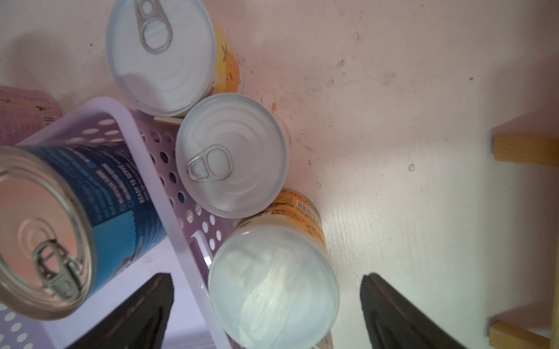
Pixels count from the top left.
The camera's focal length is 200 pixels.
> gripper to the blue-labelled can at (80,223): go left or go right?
left
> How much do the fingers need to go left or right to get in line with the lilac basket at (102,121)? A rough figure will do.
4 in left
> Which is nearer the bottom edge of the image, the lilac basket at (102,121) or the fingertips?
the fingertips
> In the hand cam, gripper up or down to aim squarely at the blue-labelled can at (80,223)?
up
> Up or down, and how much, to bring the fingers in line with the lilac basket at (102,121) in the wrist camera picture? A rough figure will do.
2 in up
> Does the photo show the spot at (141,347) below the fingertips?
yes
